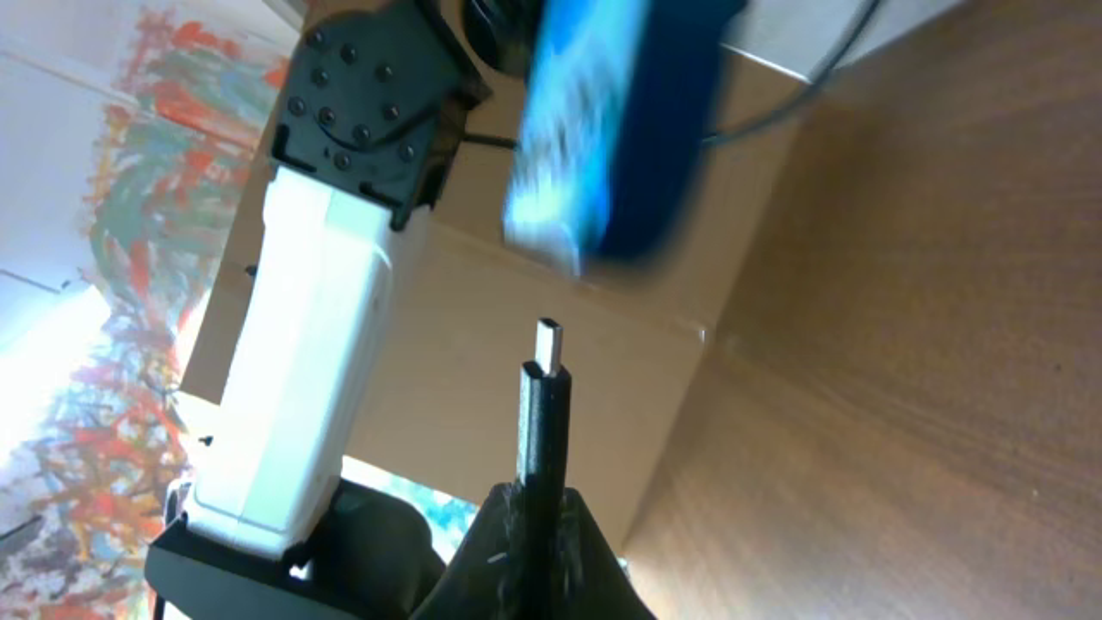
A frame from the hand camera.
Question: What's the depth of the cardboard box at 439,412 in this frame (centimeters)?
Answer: Somewhere near 87.7 centimeters.

